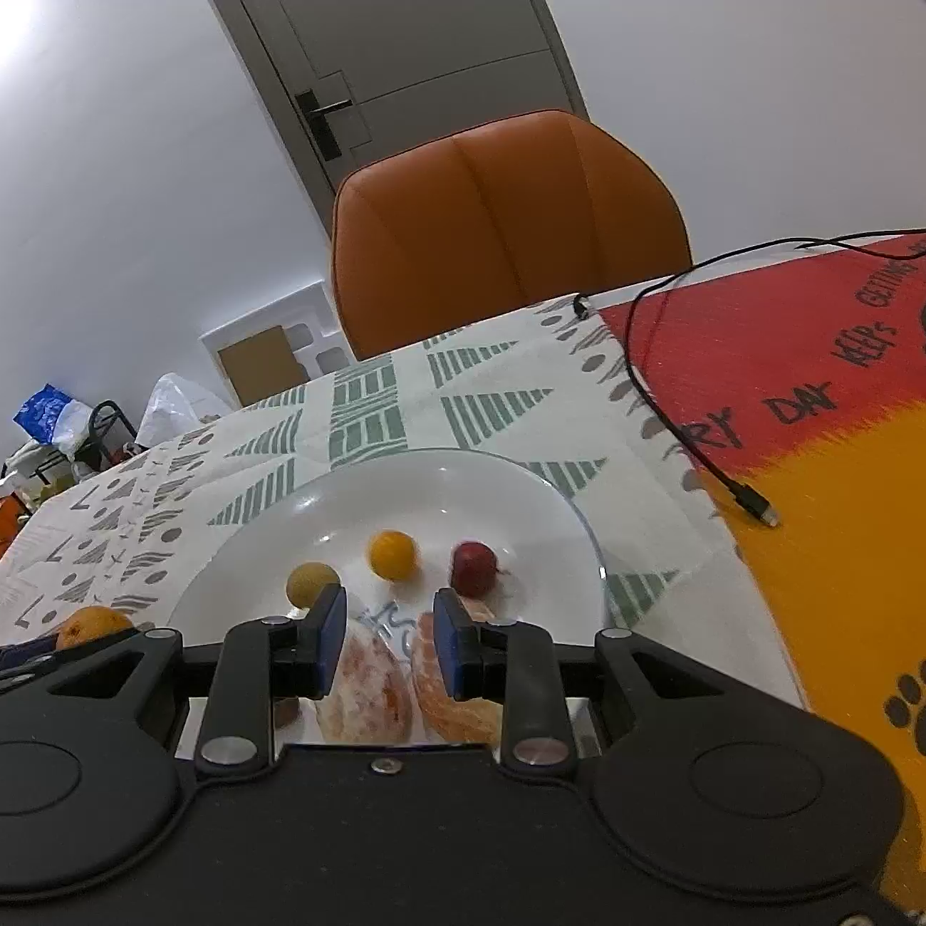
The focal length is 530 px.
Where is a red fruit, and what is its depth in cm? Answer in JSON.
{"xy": [472, 568], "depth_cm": 22.1}
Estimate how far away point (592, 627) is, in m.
0.163
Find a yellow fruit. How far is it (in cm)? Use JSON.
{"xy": [392, 553], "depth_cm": 25.0}
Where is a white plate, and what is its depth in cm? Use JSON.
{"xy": [258, 556], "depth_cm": 27.9}
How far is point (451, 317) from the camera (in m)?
0.657
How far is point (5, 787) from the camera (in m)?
0.040
